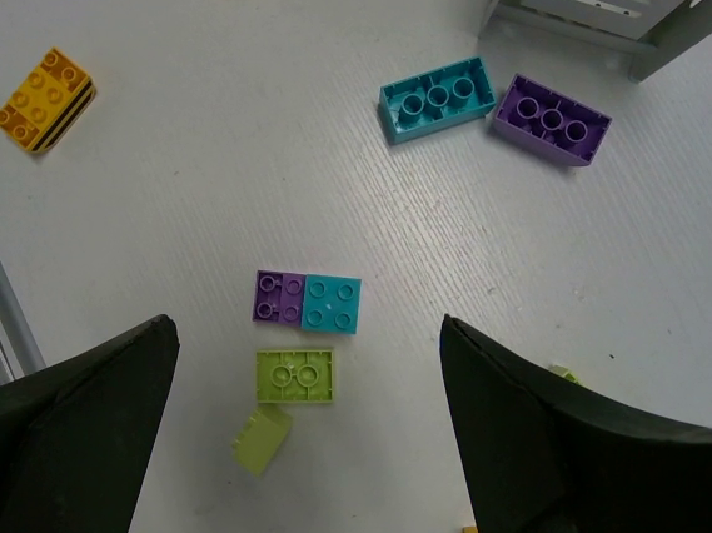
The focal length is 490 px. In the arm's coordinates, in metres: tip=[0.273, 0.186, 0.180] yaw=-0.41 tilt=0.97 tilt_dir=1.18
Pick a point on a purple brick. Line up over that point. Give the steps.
Purple brick: at (541, 119)
Spot straight below the gripper: (324, 321)
Gap right in the image: about 0.129 m
Gap up in the image: about 0.122 m
Image right, in the arm's axes = (cos(yaw), sin(yaw)) = (cos(-0.41), sin(-0.41)) = (0.917, -0.399)
Image up, in the arm's axes = (-sin(yaw), cos(yaw)) = (0.399, 0.917)
Move = gap right * image right + gap up * image up = 0.129 * (0.917, -0.399) + 0.122 * (0.399, 0.917) = (0.167, 0.060) m
New position = tip + move = (0.273, 0.186) + (0.167, 0.060) = (0.440, 0.246) m
Distance to move = sqrt(0.167^2 + 0.060^2) = 0.177 m
Lined up already (within 0.02 m)? 0.177 >= 0.02, so no
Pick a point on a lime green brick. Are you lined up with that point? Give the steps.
Lime green brick: at (265, 432)
Spot straight below the gripper: (324, 321)
Gap right in the image: about -0.033 m
Gap up in the image: about -0.065 m
Image right, in the arm's axes = (cos(yaw), sin(yaw)) = (cos(-0.41), sin(-0.41)) = (0.917, -0.399)
Image up, in the arm's axes = (-sin(yaw), cos(yaw)) = (0.399, 0.917)
Move = gap right * image right + gap up * image up = -0.033 * (0.917, -0.399) + (-0.065) * (0.399, 0.917) = (-0.056, -0.046) m
New position = tip + move = (0.273, 0.186) + (-0.056, -0.046) = (0.217, 0.140) m
Distance to move = sqrt((-0.056)^2 + (-0.046)^2) = 0.072 m
Lined up (within 0.02 m)? 0.072 >= 0.02, so no
